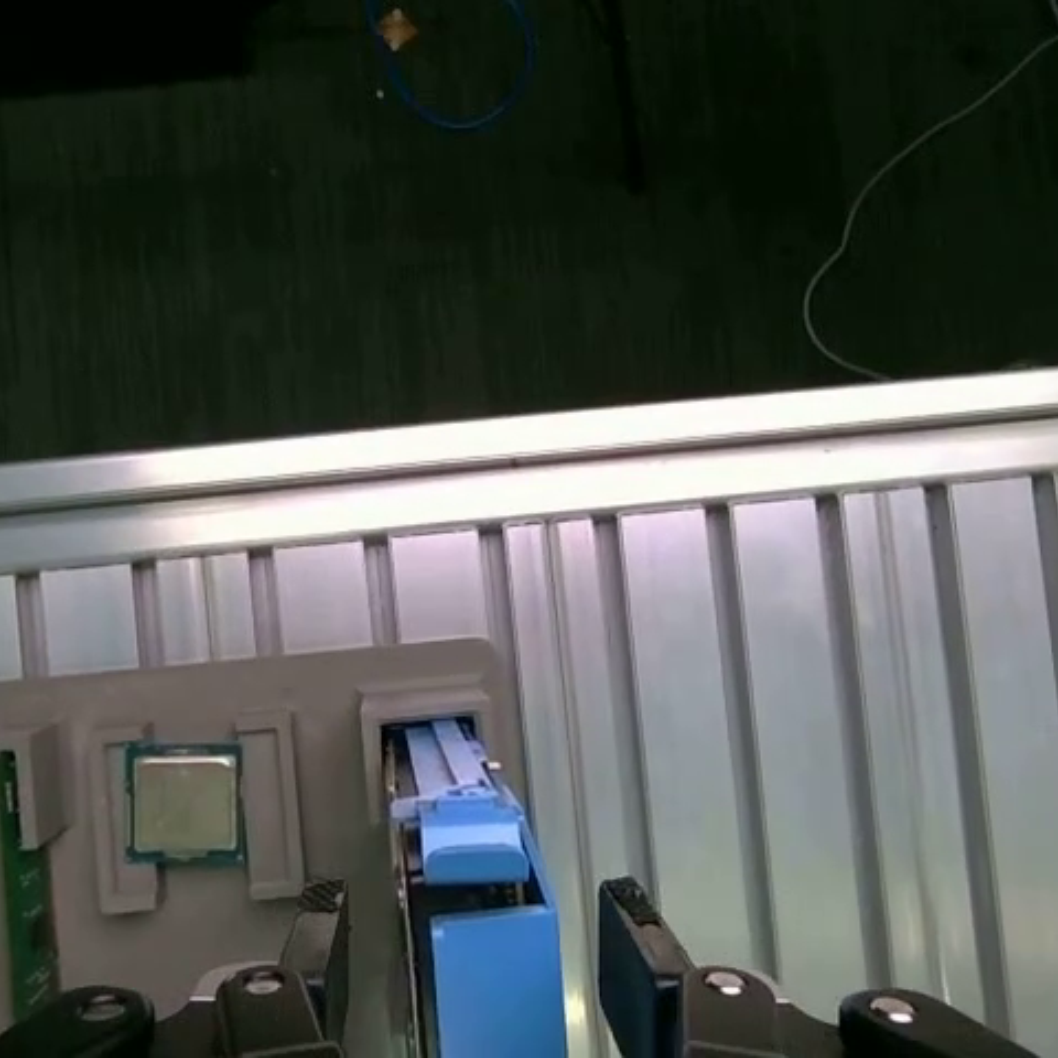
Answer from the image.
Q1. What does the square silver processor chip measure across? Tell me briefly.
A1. Maybe 0.033 meters.

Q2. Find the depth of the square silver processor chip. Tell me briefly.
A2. 0.274 meters or so.

